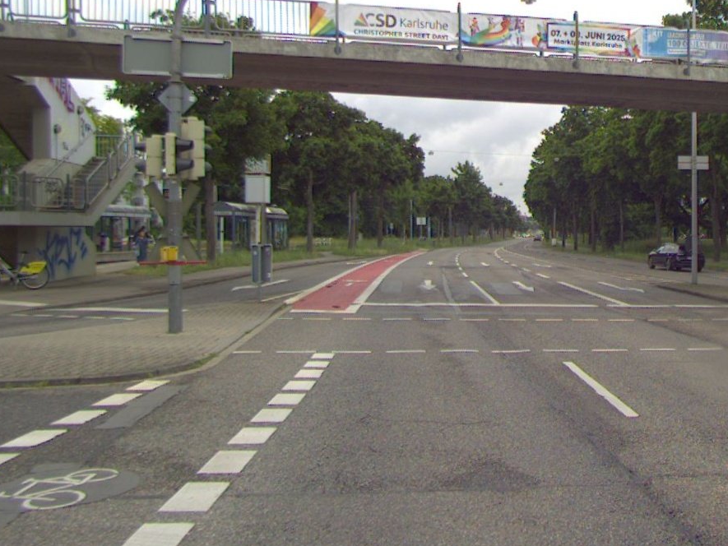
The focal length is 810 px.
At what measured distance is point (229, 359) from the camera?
958 cm

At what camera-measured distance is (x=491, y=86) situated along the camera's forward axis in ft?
66.6

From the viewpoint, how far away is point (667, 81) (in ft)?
65.2

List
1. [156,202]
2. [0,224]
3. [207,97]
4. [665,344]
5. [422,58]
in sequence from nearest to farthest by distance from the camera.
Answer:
[665,344], [156,202], [422,58], [0,224], [207,97]

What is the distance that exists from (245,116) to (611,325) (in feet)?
79.7

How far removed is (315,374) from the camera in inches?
341

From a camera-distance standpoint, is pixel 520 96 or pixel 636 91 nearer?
pixel 636 91

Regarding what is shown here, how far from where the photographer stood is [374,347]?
1047cm

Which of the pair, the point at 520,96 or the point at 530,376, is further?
the point at 520,96

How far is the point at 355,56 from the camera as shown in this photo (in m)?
19.5

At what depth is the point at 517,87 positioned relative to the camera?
20325 millimetres

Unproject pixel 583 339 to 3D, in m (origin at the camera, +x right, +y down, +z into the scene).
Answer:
(3.10, 0.91, 11.16)

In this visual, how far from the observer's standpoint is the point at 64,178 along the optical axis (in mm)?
23933

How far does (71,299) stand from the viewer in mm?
18401

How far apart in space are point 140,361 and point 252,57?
12.4m

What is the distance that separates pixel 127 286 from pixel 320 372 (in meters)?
13.6

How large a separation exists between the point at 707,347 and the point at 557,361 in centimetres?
251

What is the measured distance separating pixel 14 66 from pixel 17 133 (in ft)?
22.7

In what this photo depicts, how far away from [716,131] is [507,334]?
3277cm

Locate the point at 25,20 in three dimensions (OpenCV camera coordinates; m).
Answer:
(-7.11, -5.24, 18.98)

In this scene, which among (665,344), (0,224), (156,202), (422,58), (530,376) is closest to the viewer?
(530,376)

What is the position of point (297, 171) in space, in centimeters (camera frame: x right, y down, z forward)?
(-396, -610, 5210)

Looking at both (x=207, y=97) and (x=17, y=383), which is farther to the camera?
(x=207, y=97)
